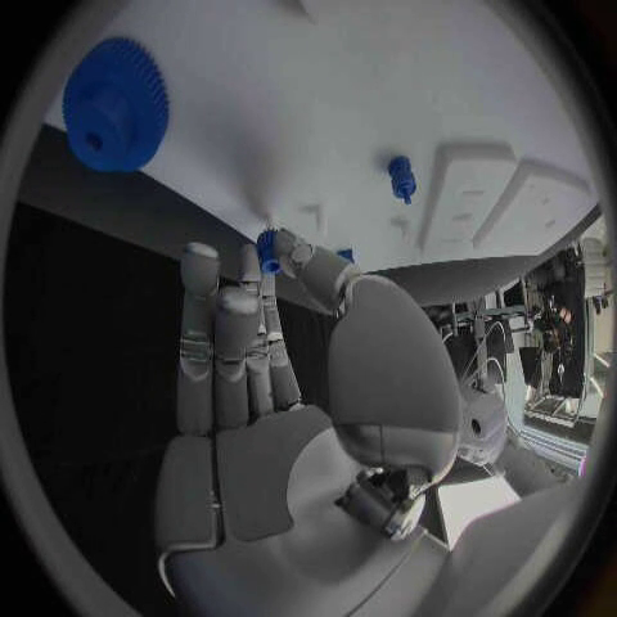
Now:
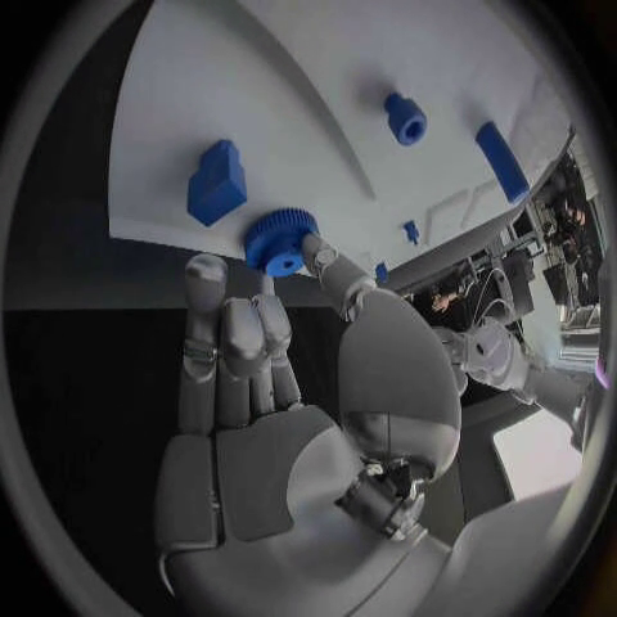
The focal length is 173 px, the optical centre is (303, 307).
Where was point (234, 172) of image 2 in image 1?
moved
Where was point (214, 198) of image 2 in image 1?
moved
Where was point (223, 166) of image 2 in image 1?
moved
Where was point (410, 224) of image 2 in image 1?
[401, 162]
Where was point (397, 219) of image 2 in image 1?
[374, 132]
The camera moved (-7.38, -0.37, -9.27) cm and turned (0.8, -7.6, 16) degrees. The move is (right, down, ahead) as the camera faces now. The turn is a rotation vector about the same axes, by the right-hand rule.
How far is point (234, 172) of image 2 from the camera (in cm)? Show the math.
Same point in image 1: it moved, so can't triangulate
Depth by eye ≈ 5.2 cm
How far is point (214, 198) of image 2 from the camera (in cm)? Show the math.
Same point in image 1: it moved, so can't triangulate
Depth by eye ≈ 5.2 cm
